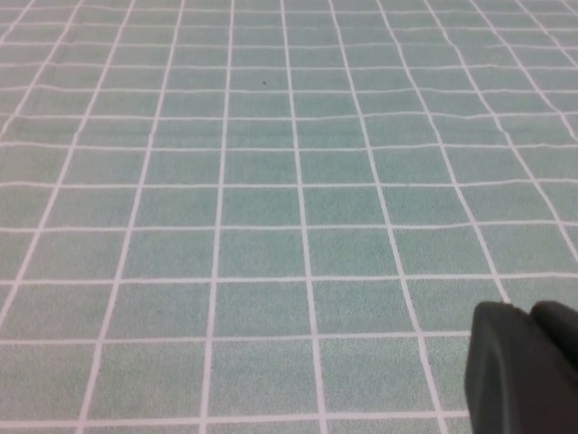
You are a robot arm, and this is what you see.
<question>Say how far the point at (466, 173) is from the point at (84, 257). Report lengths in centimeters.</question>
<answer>23.0 cm</answer>
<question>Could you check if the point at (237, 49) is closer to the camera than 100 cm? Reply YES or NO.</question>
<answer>YES</answer>
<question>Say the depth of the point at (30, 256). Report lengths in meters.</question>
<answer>0.316 m</answer>
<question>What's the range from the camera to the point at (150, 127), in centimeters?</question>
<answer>41.7 cm</answer>
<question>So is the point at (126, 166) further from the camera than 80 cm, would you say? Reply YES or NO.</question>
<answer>NO</answer>
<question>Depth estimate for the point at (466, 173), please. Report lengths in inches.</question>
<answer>14.9 in</answer>
